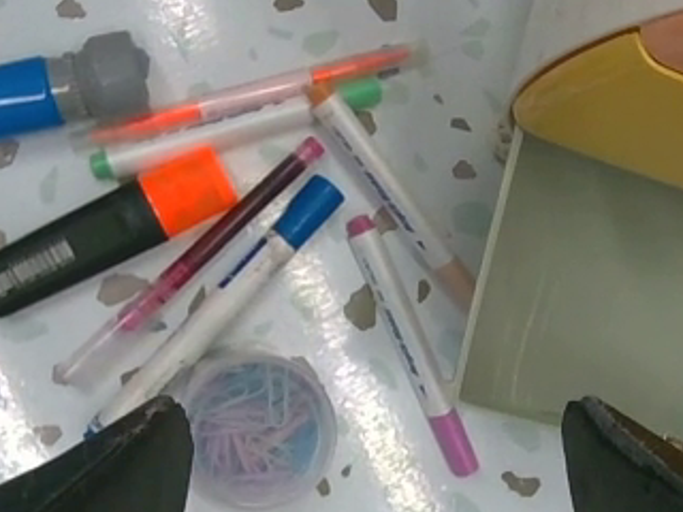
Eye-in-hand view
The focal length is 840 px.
Q: how far till the fingertips are even with the pink pen near (139, 312)
Use a full sentence.
A: For the fingertips to be even with the pink pen near (139, 312), the arm must advance 0.133 m.
Q: How far should the hand move laterally to line up with the pink pen near (139, 312)? Use a full sentence.
A: The left/right displacement of the pink pen near (139, 312) relative to the tool tip is 0.096 m to the left.
Q: Which way is the orange highlighter near (229, 103) from the gripper, left or right? Use a full sentence.
A: Relative to my fingers, the orange highlighter near (229, 103) is on my left.
Q: What is the forward (approach-axis) distance from the jaw tips to the orange highlighter near (229, 103)? Use a full sentence.
A: The approach-axis offset between the TCP and the orange highlighter near (229, 103) is 0.203 m.
